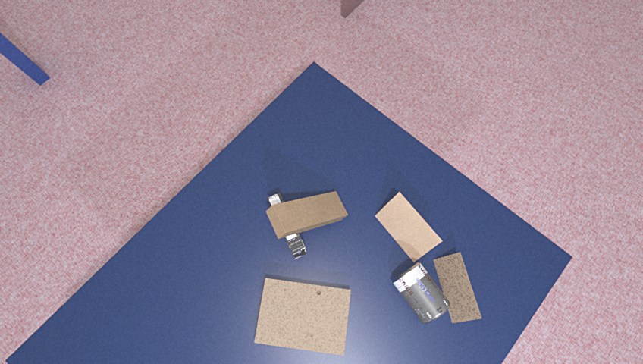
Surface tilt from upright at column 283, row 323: 90 degrees
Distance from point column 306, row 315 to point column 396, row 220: 28.9 cm
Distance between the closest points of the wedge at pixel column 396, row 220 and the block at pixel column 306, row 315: 15.6 cm
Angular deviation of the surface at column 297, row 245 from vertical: 90 degrees
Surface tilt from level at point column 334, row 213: 39 degrees
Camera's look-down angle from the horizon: 72 degrees
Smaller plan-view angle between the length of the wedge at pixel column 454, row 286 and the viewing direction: 14 degrees
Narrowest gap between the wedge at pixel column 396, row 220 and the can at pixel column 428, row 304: 1.7 cm
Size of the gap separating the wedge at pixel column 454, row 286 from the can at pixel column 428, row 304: 1.8 cm
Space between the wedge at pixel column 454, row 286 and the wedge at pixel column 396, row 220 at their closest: 2.3 cm
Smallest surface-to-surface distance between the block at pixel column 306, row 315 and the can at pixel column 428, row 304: 9.3 cm
